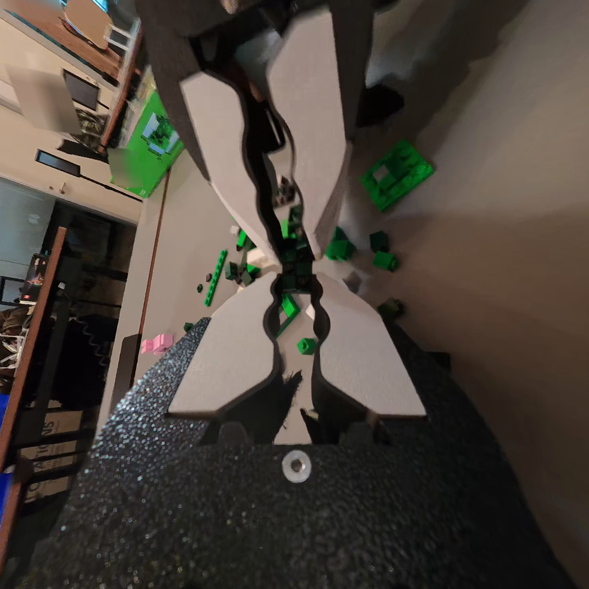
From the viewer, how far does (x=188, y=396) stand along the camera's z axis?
2.63 inches

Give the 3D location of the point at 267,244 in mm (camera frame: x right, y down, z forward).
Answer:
(-14, -26, 129)

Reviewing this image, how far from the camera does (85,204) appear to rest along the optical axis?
3250 millimetres

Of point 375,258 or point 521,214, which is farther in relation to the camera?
point 375,258

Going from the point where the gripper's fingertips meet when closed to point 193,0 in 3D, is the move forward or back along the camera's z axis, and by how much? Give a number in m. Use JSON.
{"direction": "back", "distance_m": 0.052}

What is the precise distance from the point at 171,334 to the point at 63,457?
2.958 metres

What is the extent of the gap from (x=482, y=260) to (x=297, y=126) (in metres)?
0.098

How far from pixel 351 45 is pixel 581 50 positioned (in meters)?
0.099

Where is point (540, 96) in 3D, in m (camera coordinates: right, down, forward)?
(0.107, -0.086, 0.107)

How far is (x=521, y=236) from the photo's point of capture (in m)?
0.101

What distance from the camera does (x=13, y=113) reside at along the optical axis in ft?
9.775

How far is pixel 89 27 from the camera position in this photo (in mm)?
1751

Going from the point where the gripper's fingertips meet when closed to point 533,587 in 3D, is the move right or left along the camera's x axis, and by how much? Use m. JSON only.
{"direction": "right", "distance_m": 0.035}

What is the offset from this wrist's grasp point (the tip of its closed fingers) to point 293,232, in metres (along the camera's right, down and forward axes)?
(-0.001, -0.040, 0.053)

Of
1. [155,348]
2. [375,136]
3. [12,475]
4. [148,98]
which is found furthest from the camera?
[12,475]

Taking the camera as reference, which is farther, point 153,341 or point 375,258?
point 153,341

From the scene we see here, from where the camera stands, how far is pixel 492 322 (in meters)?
0.102

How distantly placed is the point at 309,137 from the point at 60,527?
130 millimetres

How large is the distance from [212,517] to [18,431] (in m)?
1.744

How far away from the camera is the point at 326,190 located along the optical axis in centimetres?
10.9

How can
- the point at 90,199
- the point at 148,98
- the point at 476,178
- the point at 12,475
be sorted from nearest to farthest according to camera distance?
the point at 476,178 → the point at 148,98 → the point at 12,475 → the point at 90,199

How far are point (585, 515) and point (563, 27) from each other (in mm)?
188

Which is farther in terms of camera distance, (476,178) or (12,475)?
(12,475)

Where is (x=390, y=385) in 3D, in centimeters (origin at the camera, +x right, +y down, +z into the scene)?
(2.7, 2.6, 7.0)

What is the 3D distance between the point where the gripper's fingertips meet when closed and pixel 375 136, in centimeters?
11.1

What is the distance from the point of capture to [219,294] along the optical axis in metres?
0.262

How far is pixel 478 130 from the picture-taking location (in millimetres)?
122
